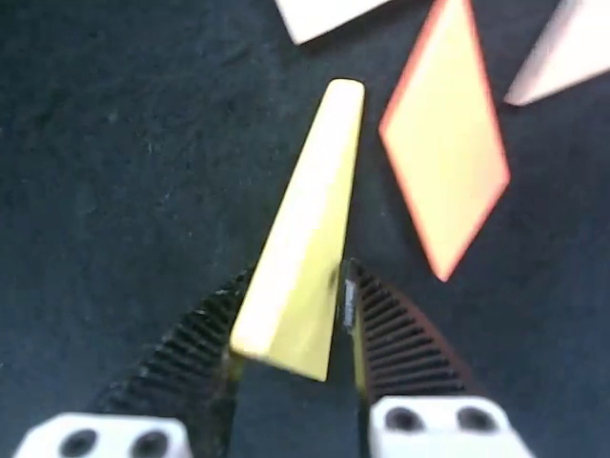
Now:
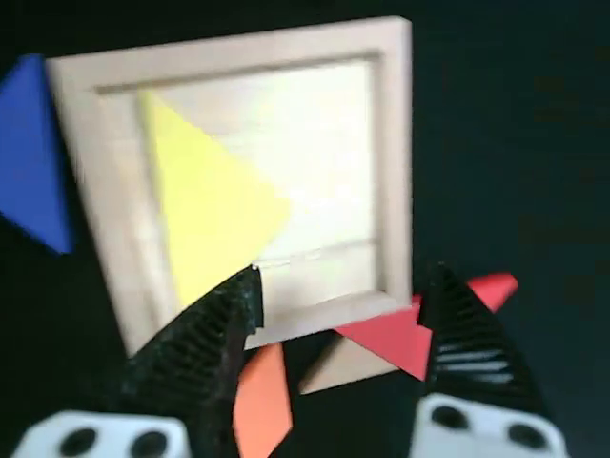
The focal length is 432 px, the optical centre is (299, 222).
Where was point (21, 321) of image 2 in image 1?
[33, 54]
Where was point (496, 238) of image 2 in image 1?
out of view
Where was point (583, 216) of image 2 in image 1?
out of view
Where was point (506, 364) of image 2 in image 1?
on the gripper
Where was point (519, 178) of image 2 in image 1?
out of view
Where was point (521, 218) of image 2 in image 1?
out of view
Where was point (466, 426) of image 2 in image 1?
on the gripper
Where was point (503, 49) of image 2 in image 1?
out of view
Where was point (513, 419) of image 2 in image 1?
on the gripper
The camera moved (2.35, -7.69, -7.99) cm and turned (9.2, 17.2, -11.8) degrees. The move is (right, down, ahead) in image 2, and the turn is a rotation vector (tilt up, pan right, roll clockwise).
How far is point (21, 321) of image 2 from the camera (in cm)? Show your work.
In image 1: (33, 54)
Lens distortion: small
With the camera's turn undone = (33, 54) rotated by (-9.2, -17.2, 11.8) degrees = (-118, 24)
Shift in y = 24 - 321 = -297 px
Pixels from centre = 24 - 222 = -198 px
Depth = (focal length · move down - pixels from centre · move ahead) / shift = (432 · (-7.69) - (-198) · (-7.99)) / (-297) = (-3322.08 - 1582.02) / (-297) = -4904.1 / (-297) = 16.5 cm
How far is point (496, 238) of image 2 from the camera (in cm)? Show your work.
In image 1: out of view, so can't triangulate
Depth ≈ 21.6 cm
